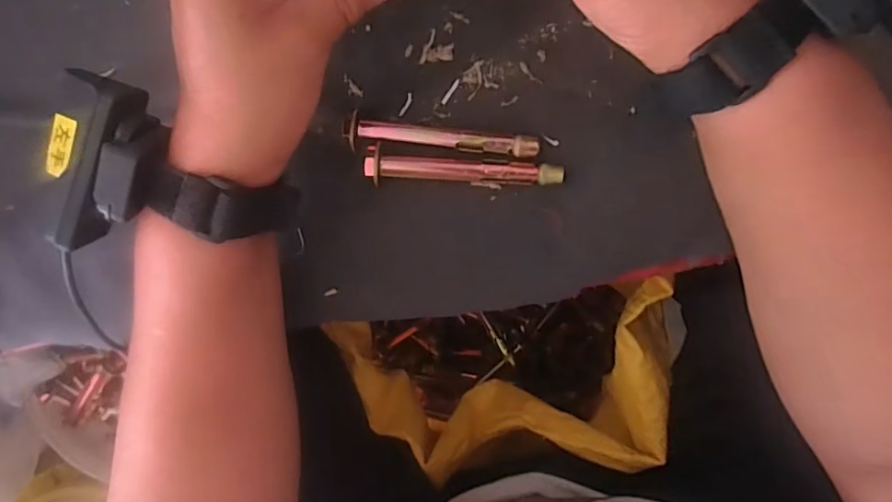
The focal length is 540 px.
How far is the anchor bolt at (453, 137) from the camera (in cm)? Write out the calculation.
Edges: (346, 128), (540, 148)
True size ≈ 10.5 cm
Size in pixels = √((540 - 346)² + (148 - 128)²) = 195 px
Depth = focal length × true size / size in pixels = 540 × 10.5 / 195 = 29.1 cm
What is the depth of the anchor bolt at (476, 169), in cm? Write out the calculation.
Edges: (363, 164), (564, 171)
True size ≈ 10.7 cm
Size in pixels = √((564 - 363)² + (171 - 164)²) = 201 px
Depth = focal length × true size / size in pixels = 540 × 10.7 / 201 = 28.7 cm
